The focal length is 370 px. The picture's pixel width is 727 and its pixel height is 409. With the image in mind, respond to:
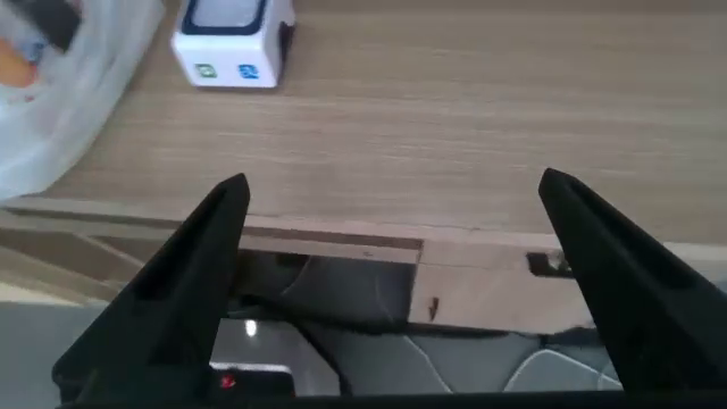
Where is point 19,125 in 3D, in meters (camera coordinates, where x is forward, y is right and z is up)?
(0.342, -0.317, 0.072)

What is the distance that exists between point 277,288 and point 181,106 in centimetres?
60.7

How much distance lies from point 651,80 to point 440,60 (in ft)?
0.72

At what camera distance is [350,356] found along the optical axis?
827mm

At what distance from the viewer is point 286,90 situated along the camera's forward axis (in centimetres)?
37.0

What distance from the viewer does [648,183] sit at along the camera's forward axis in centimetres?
33.6

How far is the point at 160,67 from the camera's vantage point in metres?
0.39

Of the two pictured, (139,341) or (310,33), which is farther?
(310,33)

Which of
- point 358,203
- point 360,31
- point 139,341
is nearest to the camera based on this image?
point 139,341

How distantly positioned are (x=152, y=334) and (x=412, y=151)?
0.955 ft

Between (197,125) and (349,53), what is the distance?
17.1cm

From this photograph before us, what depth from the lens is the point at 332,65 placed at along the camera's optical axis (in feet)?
1.26

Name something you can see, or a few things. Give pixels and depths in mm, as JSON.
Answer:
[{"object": "scanner", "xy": [233, 46], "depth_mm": 320}]

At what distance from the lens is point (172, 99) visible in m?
0.37

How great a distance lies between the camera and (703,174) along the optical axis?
13.45 inches

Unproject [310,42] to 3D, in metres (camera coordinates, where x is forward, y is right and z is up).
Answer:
(0.403, -0.056, 0.175)

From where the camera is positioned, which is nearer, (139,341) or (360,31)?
(139,341)

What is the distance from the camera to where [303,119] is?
35.2 centimetres
